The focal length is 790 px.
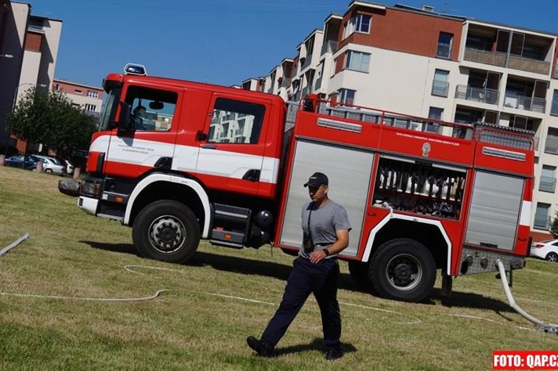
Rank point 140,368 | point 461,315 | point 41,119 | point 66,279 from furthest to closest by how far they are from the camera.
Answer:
1. point 41,119
2. point 461,315
3. point 66,279
4. point 140,368

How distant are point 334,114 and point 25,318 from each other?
24.3ft

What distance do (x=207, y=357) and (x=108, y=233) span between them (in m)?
12.6

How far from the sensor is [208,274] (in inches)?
521

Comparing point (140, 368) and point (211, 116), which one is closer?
point (140, 368)

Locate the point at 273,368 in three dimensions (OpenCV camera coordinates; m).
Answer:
(-0.04, 1.61, 6.90)

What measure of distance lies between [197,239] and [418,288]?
388 centimetres

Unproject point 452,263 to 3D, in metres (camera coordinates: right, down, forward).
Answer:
(2.96, 1.33, 13.37)

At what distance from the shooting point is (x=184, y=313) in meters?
9.00

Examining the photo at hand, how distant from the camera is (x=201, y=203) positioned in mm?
13875

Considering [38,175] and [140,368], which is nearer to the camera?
[140,368]

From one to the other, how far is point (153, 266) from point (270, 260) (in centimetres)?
593

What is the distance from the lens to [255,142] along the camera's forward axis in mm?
13383

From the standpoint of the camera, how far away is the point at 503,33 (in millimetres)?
58111

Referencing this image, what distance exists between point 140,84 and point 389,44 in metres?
44.6

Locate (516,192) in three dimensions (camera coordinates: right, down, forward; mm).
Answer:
(4116, 129, 13615)

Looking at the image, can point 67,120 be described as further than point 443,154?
Yes

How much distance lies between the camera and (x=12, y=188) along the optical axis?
29593 mm

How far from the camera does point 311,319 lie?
386 inches

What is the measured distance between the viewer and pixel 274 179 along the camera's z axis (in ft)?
43.6

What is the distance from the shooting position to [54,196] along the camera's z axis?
29023 mm

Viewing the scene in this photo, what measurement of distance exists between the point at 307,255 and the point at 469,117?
2102 inches

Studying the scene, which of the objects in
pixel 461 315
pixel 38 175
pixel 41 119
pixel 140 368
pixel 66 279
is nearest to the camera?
pixel 140 368
